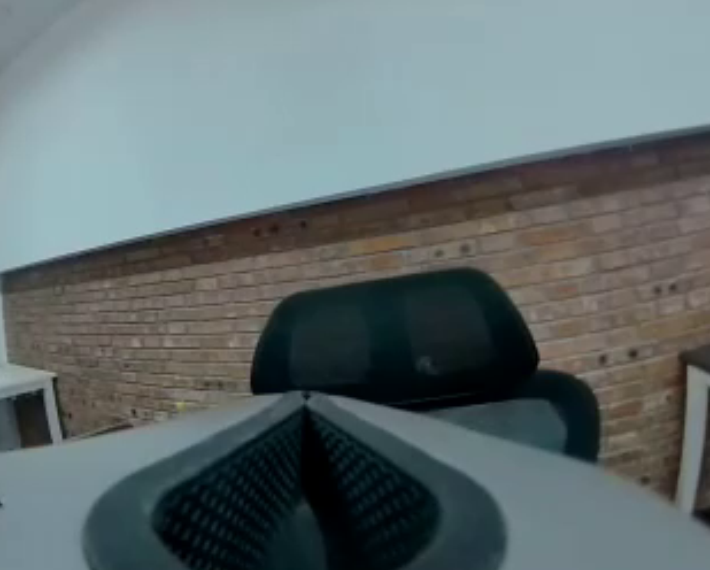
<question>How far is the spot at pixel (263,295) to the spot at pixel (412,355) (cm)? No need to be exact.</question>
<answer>90 cm</answer>
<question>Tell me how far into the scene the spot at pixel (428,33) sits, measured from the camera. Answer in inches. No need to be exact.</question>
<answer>36 in</answer>
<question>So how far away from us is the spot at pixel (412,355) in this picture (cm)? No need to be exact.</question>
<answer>43 cm</answer>
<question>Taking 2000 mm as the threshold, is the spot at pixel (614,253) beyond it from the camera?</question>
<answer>no</answer>
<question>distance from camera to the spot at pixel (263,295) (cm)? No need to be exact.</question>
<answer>124 cm</answer>
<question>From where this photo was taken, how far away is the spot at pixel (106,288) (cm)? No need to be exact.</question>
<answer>146 cm</answer>
